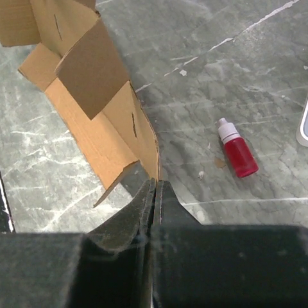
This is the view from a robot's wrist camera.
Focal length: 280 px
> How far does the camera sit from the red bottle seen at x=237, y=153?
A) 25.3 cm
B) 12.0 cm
A
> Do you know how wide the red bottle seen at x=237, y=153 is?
2.1 cm.
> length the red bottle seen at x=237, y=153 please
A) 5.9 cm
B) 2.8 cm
A
